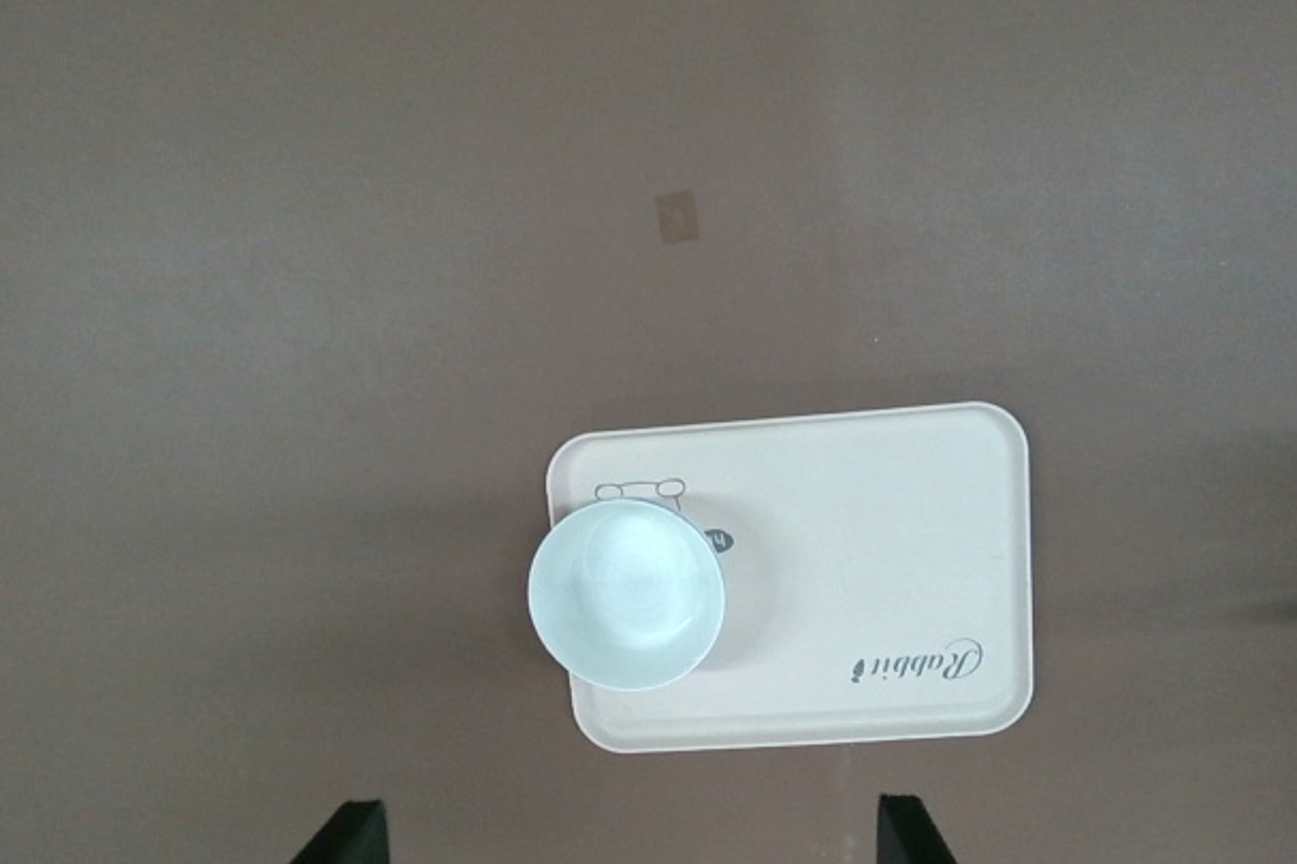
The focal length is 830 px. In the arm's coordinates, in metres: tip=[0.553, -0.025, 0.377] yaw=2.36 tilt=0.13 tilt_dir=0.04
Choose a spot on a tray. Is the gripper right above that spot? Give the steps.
Tray: at (869, 532)
Going straight down, the gripper lands at: (726, 486)
Gap right in the picture ≈ 0.093 m
Gap up in the picture ≈ -0.031 m
Picture right, in the arm's axes = (cos(yaw), sin(yaw)) = (cos(2.36), sin(2.36)) = (-0.710, 0.704)
Picture up, in the arm's axes = (-sin(yaw), cos(yaw)) = (-0.704, -0.710)
Move = gap right × picture right + gap up × picture up = 0.093 × (-0.710, 0.704) + (-0.031) × (-0.704, -0.710) = (-0.044, 0.087) m
Goal = tip + move = (0.553, -0.025) + (-0.044, 0.087) = (0.509, 0.062) m
Length of the move = √((-0.044)² + 0.087²) = 0.097 m
Lined up (within 0.02 m)? 0.097 ≥ 0.02, so no
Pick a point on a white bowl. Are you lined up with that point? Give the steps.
White bowl: at (628, 587)
Going straight down, the gripper lands at: (726, 486)
Gap right in the picture ≈ -0.065 m
Gap up in the picture ≈ -0.064 m
Picture right, in the arm's axes = (cos(yaw), sin(yaw)) = (cos(2.36), sin(2.36)) = (-0.710, 0.704)
Picture up, in the arm's axes = (-sin(yaw), cos(yaw)) = (-0.704, -0.710)
Move = gap right × picture right + gap up × picture up = -0.065 × (-0.710, 0.704) + (-0.064) × (-0.704, -0.710) = (0.091, 0.000) m
Goal = tip + move = (0.553, -0.025) + (0.091, 0.000) = (0.644, -0.025) m
Length of the move = √(0.091² + 0.000²) = 0.091 m
Lined up (within 0.02 m)? 0.091 ≥ 0.02, so no
